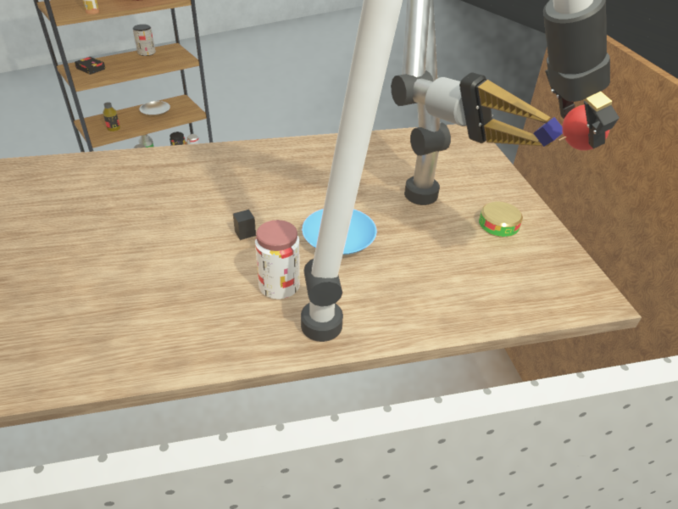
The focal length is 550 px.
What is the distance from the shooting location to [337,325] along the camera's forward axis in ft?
2.92

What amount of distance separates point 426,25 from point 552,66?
0.42m

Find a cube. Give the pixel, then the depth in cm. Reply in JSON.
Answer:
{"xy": [548, 131], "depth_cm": 81.9}

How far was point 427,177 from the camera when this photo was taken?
117.1cm

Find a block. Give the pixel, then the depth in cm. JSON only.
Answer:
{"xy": [244, 224], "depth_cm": 107.2}

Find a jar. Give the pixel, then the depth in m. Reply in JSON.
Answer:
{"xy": [278, 259], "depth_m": 0.904}

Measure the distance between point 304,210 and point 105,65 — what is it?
60.37 inches

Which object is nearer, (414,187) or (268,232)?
(268,232)

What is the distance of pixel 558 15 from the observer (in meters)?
0.61

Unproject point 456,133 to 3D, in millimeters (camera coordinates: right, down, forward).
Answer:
(313, -322, 1455)

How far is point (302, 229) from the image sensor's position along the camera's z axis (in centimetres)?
112.5

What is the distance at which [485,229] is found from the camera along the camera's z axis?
3.723ft

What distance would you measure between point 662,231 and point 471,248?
0.39 m

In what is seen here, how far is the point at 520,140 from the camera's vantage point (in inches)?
35.01

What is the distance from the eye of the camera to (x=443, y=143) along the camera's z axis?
1119 millimetres

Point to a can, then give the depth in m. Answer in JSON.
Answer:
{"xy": [500, 219], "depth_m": 1.117}

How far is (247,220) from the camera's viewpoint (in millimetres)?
1070

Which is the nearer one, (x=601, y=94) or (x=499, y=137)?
(x=601, y=94)

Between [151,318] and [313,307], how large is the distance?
0.930 ft

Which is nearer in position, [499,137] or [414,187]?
[499,137]

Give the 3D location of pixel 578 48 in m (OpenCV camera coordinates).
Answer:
(0.272, -0.234, 0.621)
